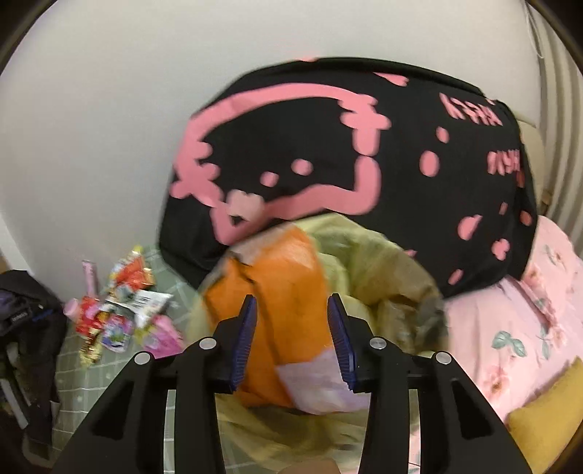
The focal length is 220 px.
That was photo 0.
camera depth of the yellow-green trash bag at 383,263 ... 20 cm
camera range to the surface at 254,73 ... 27 cm
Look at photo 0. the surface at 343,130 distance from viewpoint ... 26 cm
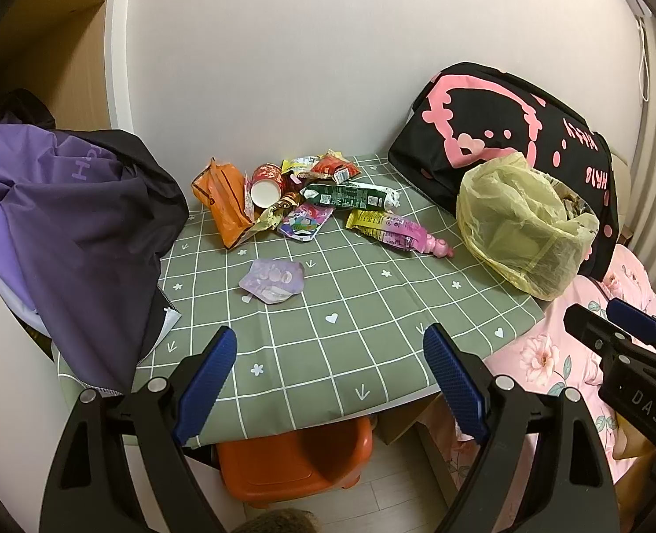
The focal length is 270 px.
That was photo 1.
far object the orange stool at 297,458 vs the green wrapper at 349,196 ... the orange stool
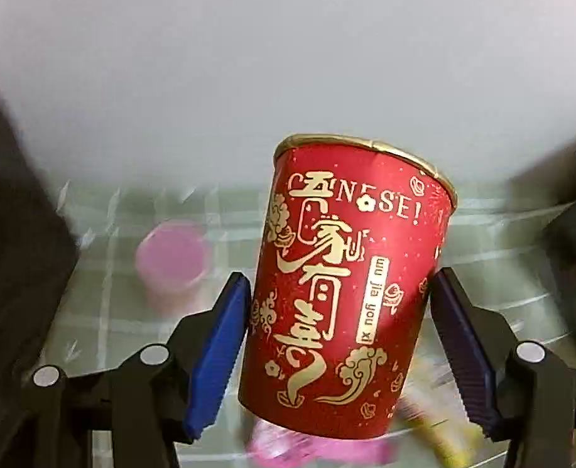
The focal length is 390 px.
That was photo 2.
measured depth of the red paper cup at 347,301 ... 10 cm
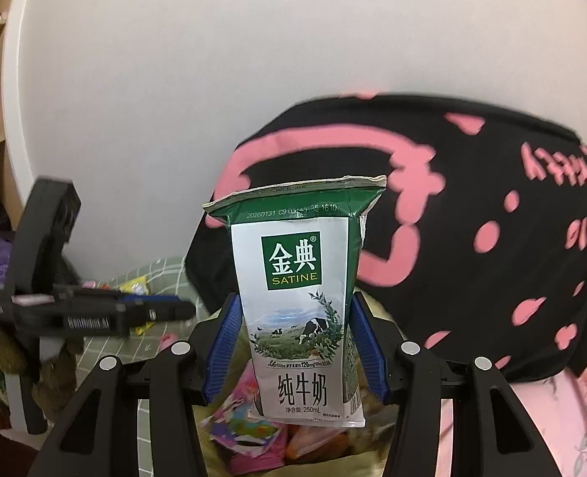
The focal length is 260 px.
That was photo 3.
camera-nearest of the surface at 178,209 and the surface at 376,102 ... the surface at 376,102
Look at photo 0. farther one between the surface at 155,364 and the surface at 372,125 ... the surface at 372,125
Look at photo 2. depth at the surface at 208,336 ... 9 cm
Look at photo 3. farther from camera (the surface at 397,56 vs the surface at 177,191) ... the surface at 177,191
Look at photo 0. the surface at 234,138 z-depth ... 27 cm
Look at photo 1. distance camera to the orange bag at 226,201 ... 37 cm
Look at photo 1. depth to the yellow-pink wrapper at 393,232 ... 40 cm
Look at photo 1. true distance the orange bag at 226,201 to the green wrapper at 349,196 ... 20 cm
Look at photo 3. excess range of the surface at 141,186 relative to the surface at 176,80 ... 10 cm
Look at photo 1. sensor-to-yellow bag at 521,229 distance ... 29 cm
